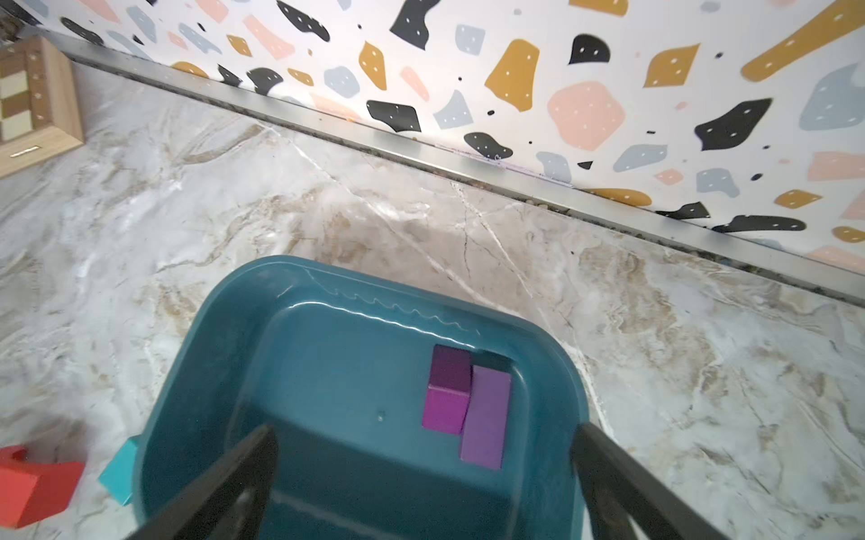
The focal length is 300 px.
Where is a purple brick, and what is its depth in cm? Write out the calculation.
Location: (482, 447)
Edge pixels: (466, 415), (506, 420)
Apparent size = sqrt((506 - 466)^2 + (420 - 415)^2) = 40 px
True size ≈ 2.8 cm
Distance = focal length * true size / apparent size = 300 * 2.8 / 40 = 21.0 cm
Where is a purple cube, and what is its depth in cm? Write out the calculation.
Location: (448, 389)
Edge pixels: (428, 386), (469, 393)
Apparent size = sqrt((469 - 428)^2 + (393 - 386)^2) = 42 px
True size ≈ 2.9 cm
Distance = focal length * true size / apparent size = 300 * 2.9 / 42 = 20.7 cm
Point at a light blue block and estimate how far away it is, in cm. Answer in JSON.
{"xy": [115, 477], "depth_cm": 21.4}
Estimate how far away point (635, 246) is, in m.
0.267
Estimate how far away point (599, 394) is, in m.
0.235
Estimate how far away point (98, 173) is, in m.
0.303
